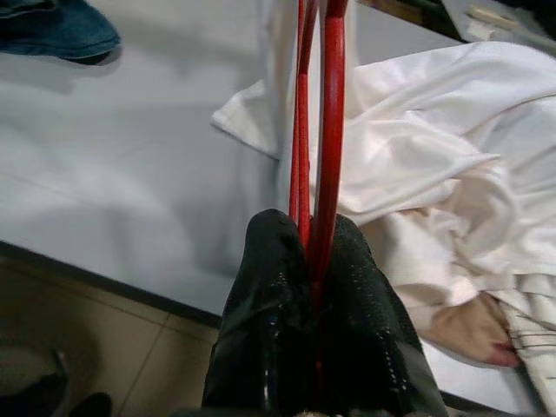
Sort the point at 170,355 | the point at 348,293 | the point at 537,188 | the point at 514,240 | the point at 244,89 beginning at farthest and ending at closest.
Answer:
the point at 170,355 → the point at 244,89 → the point at 537,188 → the point at 514,240 → the point at 348,293

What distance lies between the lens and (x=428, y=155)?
190mm

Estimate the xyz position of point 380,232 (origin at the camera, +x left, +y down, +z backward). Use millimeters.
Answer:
(-60, 16, -203)

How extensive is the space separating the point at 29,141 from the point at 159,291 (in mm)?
139

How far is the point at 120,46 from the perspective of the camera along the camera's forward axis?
320mm

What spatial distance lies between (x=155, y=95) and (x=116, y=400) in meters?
0.792

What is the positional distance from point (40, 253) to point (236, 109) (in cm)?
18.2

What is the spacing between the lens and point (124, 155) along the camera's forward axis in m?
0.238

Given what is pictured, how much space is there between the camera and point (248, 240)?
0.077 metres

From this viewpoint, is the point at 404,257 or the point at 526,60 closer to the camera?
the point at 404,257

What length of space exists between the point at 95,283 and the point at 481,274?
0.706 feet

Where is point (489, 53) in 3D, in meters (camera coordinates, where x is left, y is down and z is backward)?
(-0.159, -0.114, -0.259)

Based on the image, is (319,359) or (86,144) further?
(86,144)

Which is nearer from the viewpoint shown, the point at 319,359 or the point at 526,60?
the point at 319,359

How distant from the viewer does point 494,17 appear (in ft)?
2.786

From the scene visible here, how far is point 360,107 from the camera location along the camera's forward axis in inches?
10.27

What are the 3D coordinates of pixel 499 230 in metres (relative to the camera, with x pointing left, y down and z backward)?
(-0.121, 0.014, -0.188)

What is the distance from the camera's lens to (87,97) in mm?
265

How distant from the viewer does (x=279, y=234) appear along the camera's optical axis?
7.3 cm

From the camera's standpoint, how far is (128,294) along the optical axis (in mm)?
189

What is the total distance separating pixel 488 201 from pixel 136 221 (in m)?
0.202

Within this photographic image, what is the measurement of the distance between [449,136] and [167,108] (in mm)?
212

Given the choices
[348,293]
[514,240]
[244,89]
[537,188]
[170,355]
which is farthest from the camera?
[170,355]
